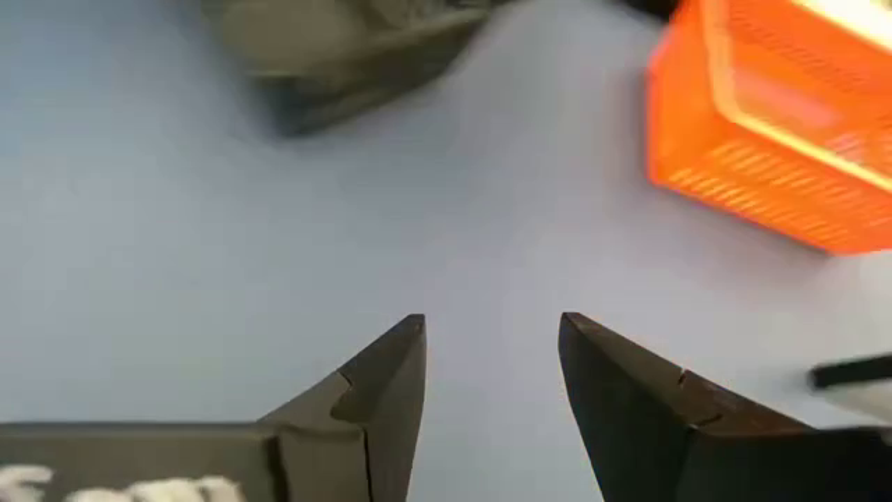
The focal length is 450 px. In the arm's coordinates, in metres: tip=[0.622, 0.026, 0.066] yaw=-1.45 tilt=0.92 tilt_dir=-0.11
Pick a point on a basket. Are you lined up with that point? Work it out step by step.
Basket: pixel (770, 78)
Where the gripper would land if lowered straight down: (432, 385)
Error right in the image ~ 0.190 m
Error up in the image ~ 0.179 m
Image right, in the arm's axes = (cos(yaw), sin(yaw)) = (cos(-1.45), sin(-1.45)) = (0.121, -0.993)
Image up, in the arm's axes = (-sin(yaw), cos(yaw)) = (0.993, 0.121)
Move = error right * image right + error up * image up = 0.190 * (0.121, -0.993) + 0.179 * (0.993, 0.121) = (0.201, -0.167) m
Goal = tip + move = (0.622, 0.026) + (0.201, -0.167) = (0.823, -0.141) m
Length of the move = sqrt(0.201**2 + (-0.167)**2) = 0.261 m
Lined up (within 0.02 m)? 0.261 >= 0.02, so no
